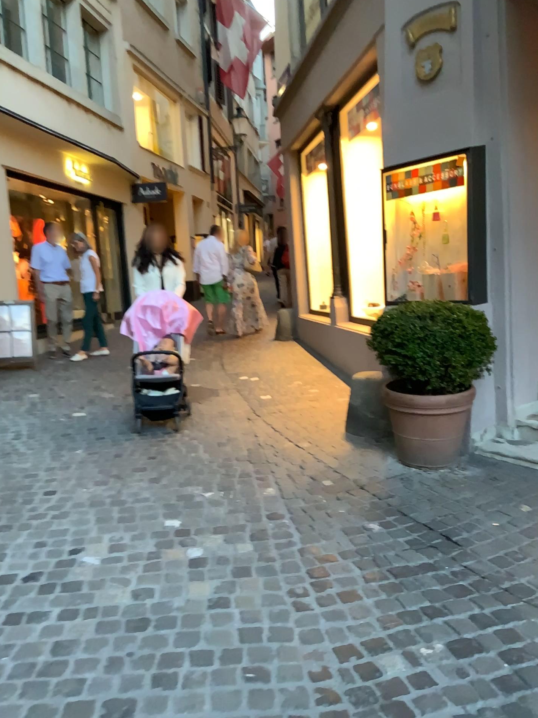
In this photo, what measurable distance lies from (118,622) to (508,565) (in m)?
1.61

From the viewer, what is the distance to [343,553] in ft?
8.99

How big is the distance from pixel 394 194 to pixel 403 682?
3.33 metres

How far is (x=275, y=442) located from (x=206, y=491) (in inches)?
38.6

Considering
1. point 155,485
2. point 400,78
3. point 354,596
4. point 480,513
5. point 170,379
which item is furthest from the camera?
point 170,379

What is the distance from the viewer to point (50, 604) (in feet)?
7.86

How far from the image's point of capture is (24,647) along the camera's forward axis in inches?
84.3

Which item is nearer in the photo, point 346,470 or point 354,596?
point 354,596

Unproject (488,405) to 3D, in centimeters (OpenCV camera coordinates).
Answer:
(146, 31, 402)

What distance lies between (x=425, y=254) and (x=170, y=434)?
7.69 ft

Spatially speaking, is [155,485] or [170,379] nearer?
[155,485]

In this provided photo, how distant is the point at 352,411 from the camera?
4635mm

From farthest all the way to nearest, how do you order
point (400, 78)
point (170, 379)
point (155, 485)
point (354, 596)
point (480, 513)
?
point (170, 379) > point (400, 78) > point (155, 485) > point (480, 513) > point (354, 596)

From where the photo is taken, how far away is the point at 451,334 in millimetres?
3463

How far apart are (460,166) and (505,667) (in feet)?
9.85

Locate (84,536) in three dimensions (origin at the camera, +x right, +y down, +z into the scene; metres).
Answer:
(-0.91, 0.87, 2.98)

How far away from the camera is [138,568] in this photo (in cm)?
266

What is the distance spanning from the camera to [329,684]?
6.24 feet

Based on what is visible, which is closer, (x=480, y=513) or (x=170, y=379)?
(x=480, y=513)

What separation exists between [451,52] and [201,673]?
148 inches

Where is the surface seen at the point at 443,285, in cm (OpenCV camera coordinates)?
(121, -51, 419)

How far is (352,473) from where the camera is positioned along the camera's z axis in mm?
3739

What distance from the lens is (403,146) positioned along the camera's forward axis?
4218 millimetres
